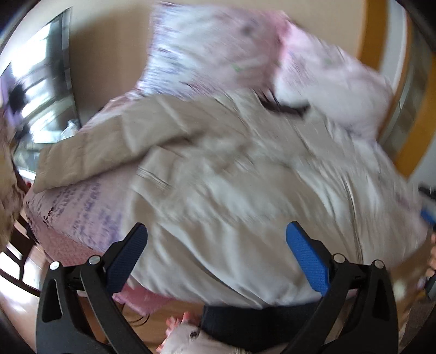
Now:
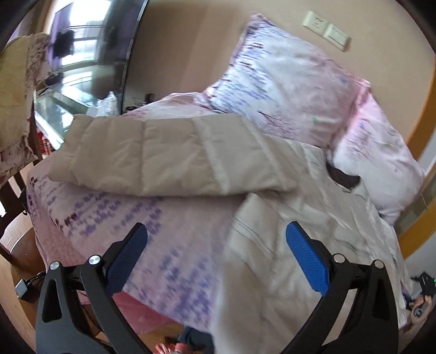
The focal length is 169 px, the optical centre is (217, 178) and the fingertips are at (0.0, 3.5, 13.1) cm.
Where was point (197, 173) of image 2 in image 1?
[115, 149]
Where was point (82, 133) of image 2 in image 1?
[46, 157]
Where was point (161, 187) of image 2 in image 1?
[93, 167]
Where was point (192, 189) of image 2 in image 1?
[112, 160]
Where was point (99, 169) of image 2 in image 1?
[60, 173]
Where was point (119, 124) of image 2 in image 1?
[68, 141]
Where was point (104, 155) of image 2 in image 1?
[61, 164]
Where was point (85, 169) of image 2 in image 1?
[52, 177]
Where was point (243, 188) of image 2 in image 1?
[147, 145]
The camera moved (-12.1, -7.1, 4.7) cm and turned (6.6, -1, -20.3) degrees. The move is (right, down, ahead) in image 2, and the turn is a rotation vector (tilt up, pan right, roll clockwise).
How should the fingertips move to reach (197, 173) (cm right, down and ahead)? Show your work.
Match in image 1: (115, 149)
Lens distortion: too large to triangulate
Depth: about 20.7 cm
Right of the camera = (x - centre x) * depth / focal length = (197 - 217) * 20.7 / 169 = -2.4 cm
Down from the camera = (y - centre y) * depth / focal length = (173 - 178) * 20.7 / 169 = -0.6 cm
From the fingertips = (right, down, depth) - fingertips = (-2.4, -0.6, 20.7) - (0.0, 3.5, 13.1) = (-2.4, -4.1, 7.6) cm
If I closed now, would that point be between the fingertips? no
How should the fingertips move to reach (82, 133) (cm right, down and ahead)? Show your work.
Match in image 1: (46, 157)
Lens distortion: too large to triangulate
Depth: about 16.5 cm
Right of the camera: about -17.9 cm
Down from the camera: about -6.0 cm
From the fingertips = (right, down, depth) - fingertips = (-17.9, -6.0, 16.5) - (0.0, 3.5, 13.1) = (-17.9, -9.5, 3.4) cm
If I closed now, would that point be between the fingertips? no
